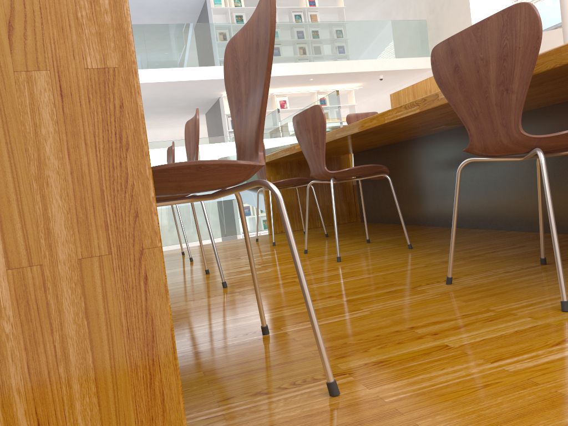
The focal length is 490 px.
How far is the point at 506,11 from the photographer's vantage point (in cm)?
113

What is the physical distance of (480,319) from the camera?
1.10 m

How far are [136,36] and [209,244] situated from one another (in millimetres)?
5728

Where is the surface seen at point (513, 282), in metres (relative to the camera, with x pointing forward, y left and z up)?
(1.40, -0.65, -0.20)

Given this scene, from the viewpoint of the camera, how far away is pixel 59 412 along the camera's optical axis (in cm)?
37

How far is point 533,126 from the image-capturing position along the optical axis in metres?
2.20

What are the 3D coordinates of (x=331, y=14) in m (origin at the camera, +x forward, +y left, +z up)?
(10.68, -1.03, 4.32)

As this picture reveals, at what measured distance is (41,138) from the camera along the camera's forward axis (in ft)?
1.20

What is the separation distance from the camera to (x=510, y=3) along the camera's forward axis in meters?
8.20

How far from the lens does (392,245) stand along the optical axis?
7.97 feet

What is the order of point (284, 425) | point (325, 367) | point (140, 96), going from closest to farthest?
1. point (140, 96)
2. point (284, 425)
3. point (325, 367)

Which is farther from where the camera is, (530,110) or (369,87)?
(369,87)

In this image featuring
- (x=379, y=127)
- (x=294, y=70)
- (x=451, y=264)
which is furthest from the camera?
(x=294, y=70)

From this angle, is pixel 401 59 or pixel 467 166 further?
pixel 401 59

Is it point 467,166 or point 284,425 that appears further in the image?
point 467,166

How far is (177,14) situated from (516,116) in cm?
1064

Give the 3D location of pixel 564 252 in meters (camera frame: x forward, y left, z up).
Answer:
(1.73, -0.99, -0.14)

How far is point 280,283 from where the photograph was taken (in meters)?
1.81

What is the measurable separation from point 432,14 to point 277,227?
7.54m

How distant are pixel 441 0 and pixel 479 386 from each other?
989 cm

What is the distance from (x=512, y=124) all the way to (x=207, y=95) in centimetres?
887

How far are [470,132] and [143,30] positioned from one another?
7.83 meters

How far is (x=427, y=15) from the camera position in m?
9.71
